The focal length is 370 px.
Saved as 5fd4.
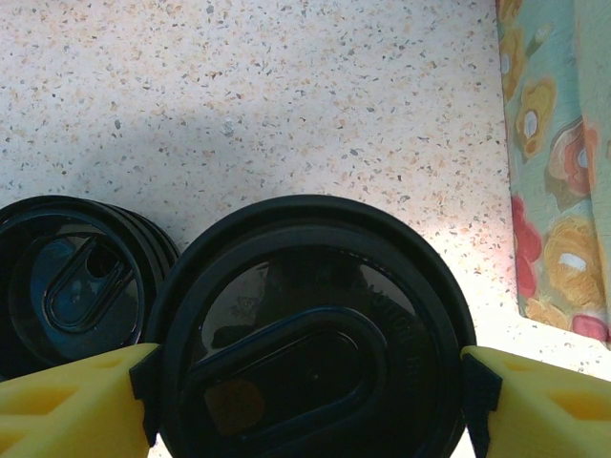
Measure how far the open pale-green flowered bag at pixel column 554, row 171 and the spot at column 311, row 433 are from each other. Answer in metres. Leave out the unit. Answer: 0.156
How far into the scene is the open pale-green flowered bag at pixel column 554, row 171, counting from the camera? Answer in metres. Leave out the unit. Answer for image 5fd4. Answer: 0.168
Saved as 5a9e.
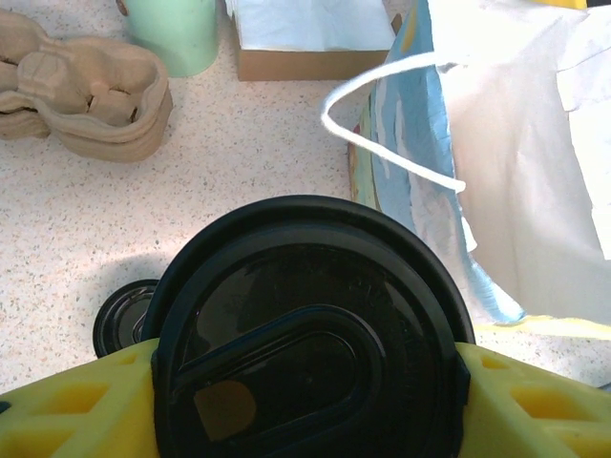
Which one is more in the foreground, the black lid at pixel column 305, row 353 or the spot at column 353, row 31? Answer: black lid at pixel column 305, row 353
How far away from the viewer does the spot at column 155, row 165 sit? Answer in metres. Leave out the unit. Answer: 0.427
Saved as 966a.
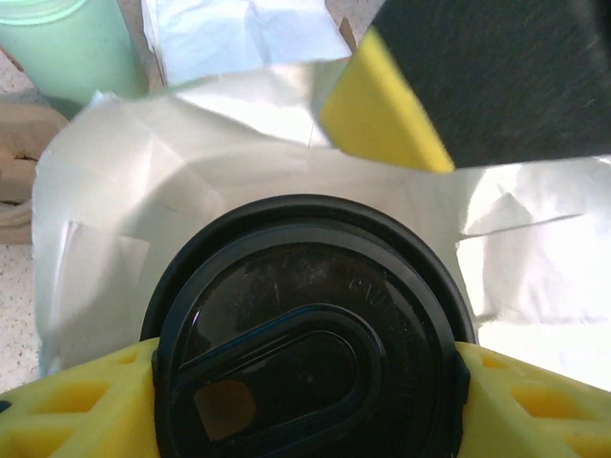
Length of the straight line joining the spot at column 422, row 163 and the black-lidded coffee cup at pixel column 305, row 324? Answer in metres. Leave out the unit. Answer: 0.045
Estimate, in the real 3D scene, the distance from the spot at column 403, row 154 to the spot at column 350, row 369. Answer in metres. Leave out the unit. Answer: 0.052
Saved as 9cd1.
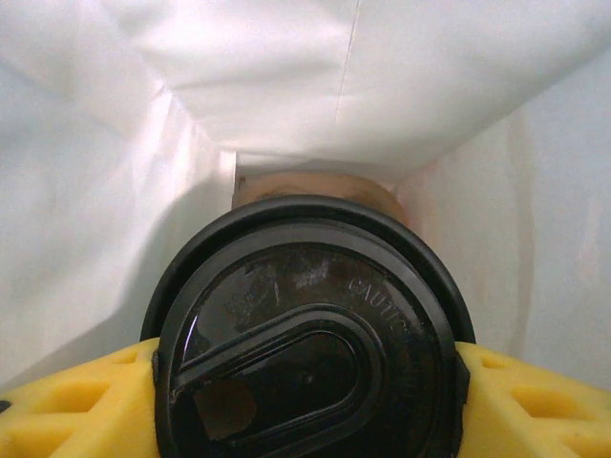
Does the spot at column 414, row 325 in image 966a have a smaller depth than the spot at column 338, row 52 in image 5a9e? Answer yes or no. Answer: Yes
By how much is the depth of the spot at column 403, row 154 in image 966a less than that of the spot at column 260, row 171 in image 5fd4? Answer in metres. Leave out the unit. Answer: 0.122
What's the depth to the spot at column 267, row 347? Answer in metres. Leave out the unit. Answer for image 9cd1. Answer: 0.081
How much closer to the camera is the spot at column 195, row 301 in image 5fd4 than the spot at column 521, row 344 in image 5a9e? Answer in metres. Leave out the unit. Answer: 0.353
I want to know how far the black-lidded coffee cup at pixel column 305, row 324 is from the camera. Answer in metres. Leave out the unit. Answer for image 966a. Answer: 0.083
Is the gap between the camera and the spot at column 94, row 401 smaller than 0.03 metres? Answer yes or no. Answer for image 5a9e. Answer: No
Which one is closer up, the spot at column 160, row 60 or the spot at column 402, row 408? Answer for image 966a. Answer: spot at column 402, row 408
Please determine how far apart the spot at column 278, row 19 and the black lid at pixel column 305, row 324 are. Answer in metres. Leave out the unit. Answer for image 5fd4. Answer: 0.190
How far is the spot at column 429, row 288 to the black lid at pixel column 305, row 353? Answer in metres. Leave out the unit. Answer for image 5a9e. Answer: 0.032
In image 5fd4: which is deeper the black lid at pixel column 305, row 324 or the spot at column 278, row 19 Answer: spot at column 278, row 19
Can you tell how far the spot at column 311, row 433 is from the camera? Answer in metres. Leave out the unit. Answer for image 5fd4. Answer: 0.092
